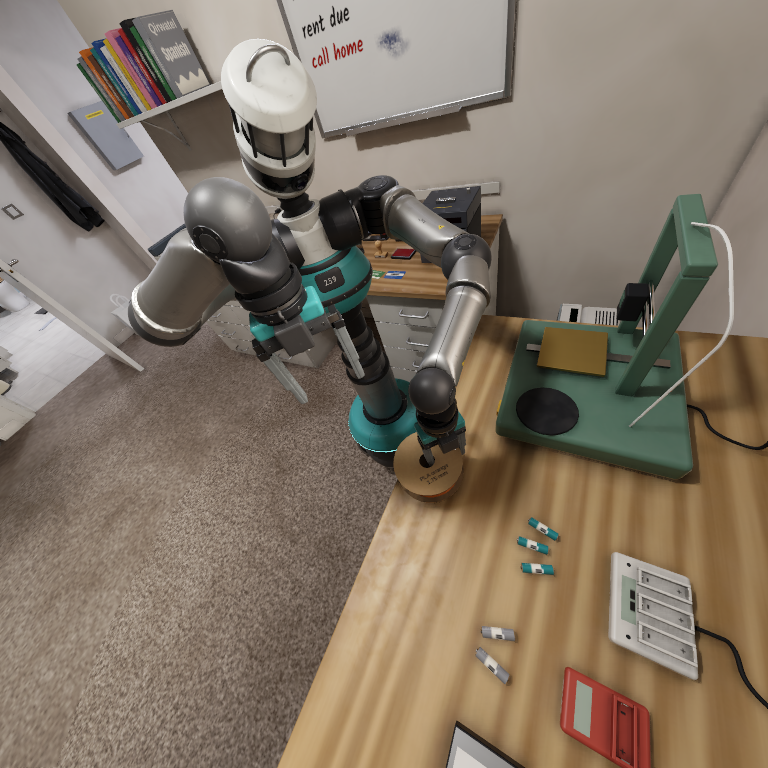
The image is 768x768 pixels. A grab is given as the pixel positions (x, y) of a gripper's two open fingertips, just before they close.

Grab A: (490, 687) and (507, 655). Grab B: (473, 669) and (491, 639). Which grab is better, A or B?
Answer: A

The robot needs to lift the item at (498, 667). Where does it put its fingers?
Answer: [[484, 676], [497, 650]]

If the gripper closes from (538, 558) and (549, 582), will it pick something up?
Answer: Yes

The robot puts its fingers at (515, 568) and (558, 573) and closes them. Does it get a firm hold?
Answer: Yes

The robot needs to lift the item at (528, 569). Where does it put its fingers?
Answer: [[534, 556], [538, 582]]

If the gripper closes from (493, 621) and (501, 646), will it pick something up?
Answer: Yes

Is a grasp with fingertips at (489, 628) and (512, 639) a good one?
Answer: No

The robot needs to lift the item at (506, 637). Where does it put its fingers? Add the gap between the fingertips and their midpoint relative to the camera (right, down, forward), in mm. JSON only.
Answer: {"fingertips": [[495, 618], [500, 649]], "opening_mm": 38, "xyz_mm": [180, 395, 473]}

